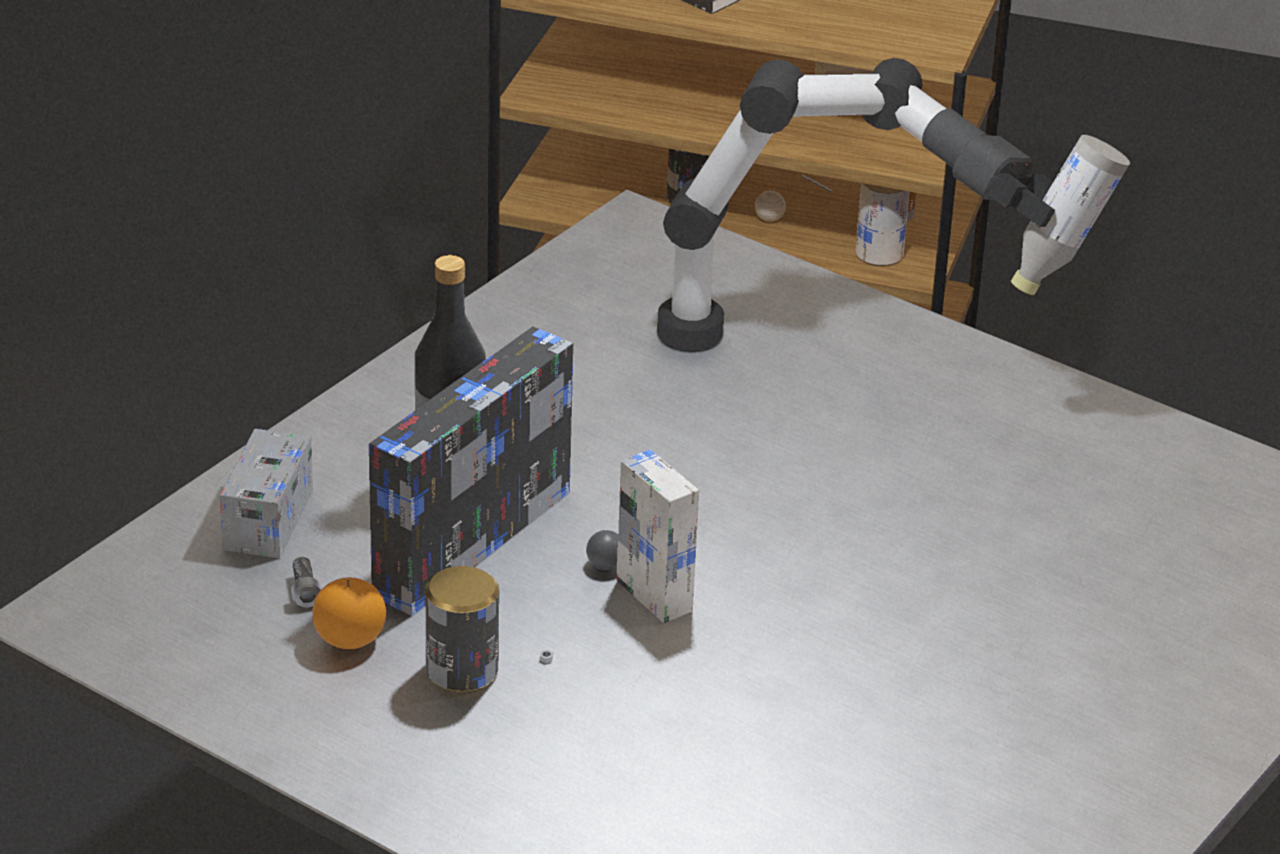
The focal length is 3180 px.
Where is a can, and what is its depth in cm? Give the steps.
Pixel: (462, 628)
Opposite edges: (462, 566), (462, 691)
Size in pixels = 691 − 566 = 125 px
Physical size ≈ 12.7 cm
Depth = focal length × physical size / size in pixels = 3180 × 12.7 / 125 = 323.1 cm
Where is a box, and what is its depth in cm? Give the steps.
Pixel: (657, 535)
Opposite edges: (654, 614), (660, 458)
Size in pixels = √((660 − 654)² + (614 − 458)²) = 156 px
Physical size ≈ 16.9 cm
Depth = focal length × physical size / size in pixels = 3180 × 16.9 / 156 = 344.5 cm
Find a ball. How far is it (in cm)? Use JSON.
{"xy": [603, 549], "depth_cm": 336.2}
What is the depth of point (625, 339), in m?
3.759
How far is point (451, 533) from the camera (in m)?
3.320
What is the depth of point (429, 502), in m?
3.260
